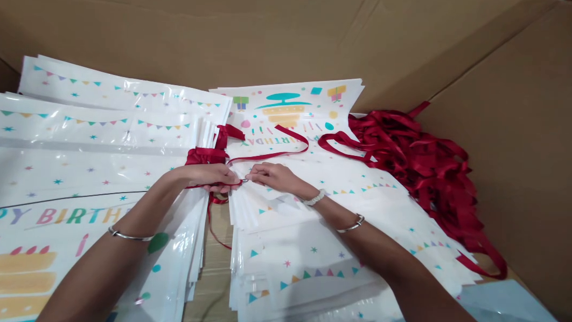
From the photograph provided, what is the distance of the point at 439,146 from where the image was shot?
0.53 meters

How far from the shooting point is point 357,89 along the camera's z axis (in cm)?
49.4

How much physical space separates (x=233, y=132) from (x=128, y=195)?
28.6 centimetres

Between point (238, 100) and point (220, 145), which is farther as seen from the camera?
point (238, 100)

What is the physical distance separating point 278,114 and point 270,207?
36.8 centimetres

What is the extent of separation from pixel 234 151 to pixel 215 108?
0.467 ft

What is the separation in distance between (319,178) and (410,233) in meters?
0.22

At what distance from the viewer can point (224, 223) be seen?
324 mm

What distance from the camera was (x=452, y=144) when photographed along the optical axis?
0.53 meters

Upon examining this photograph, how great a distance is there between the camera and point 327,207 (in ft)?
1.05

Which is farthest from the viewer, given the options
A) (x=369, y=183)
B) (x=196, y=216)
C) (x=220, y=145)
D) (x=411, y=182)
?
(x=411, y=182)

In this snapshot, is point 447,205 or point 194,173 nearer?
point 194,173

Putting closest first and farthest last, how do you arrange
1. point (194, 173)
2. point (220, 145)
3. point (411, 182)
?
1. point (194, 173)
2. point (220, 145)
3. point (411, 182)

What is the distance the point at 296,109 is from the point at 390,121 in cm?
28.5

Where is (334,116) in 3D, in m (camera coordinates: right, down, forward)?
(0.152, -0.194, 0.575)

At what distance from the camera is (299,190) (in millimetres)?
328

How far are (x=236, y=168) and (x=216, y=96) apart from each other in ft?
0.78

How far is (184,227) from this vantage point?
28.1cm

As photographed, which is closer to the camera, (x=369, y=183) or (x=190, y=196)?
(x=190, y=196)

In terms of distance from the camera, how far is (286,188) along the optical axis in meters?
0.33

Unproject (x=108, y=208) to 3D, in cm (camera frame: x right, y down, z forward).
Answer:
(-31.2, 11.2, 26.0)

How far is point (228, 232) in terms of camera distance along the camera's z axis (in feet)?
1.05

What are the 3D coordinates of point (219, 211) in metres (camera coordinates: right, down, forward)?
(-0.141, 0.139, 0.339)
